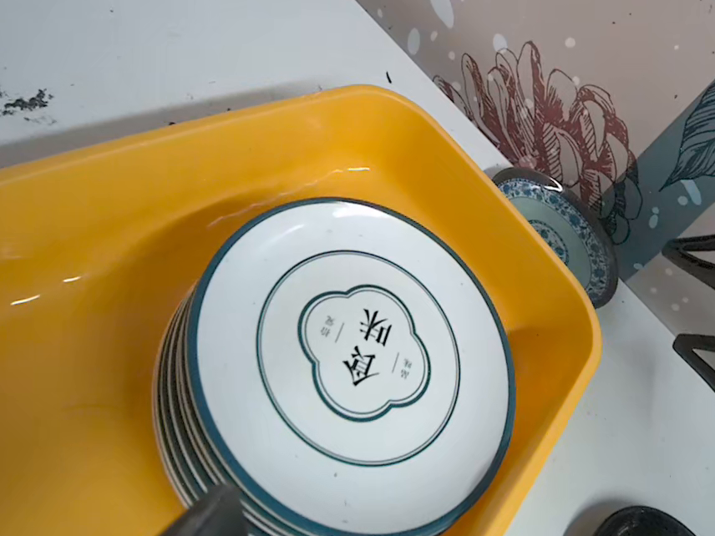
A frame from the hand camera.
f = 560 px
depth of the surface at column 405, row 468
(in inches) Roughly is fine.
Maybe 12 in.
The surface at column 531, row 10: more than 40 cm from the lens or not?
Yes.
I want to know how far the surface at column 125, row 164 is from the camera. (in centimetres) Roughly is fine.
Its depth is about 31 cm.
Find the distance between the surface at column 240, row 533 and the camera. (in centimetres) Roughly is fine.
Somewhere near 11 cm.
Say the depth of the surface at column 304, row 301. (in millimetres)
Roughly 326 mm from the viewpoint.
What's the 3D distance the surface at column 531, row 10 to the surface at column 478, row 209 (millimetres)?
Roughly 256 mm.
